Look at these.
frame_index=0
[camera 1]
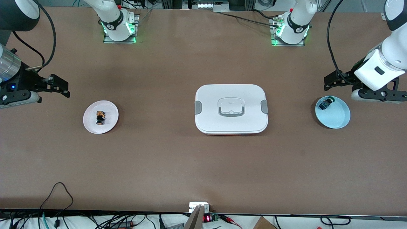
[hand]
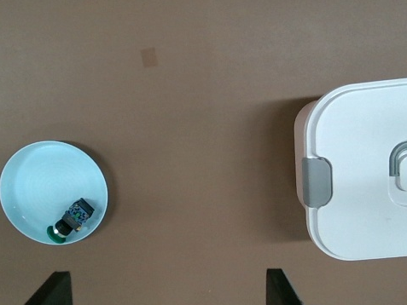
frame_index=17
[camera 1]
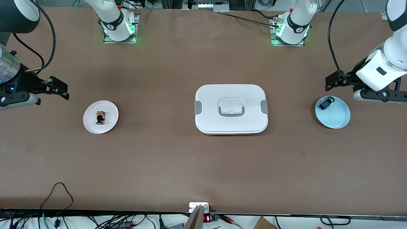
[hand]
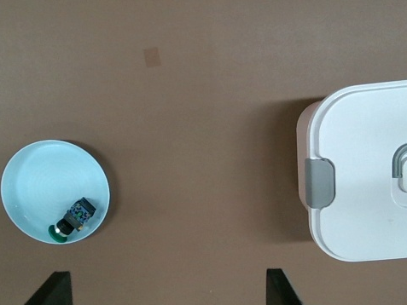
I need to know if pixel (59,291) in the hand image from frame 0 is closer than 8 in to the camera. yes
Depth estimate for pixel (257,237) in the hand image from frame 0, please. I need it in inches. about 23.8 in
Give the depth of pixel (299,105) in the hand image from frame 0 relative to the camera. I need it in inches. about 22.3 in
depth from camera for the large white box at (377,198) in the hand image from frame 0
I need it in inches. about 17.3 in
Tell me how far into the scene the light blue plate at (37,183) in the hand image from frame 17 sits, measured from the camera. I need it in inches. about 22.3 in
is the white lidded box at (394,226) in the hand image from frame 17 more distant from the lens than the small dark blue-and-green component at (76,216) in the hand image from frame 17 no
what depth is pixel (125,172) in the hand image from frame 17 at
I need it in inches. about 22.5 in
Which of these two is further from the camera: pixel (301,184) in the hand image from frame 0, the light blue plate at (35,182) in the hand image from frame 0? the light blue plate at (35,182) in the hand image from frame 0
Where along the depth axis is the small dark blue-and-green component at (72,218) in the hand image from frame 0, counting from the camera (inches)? about 21.6 in
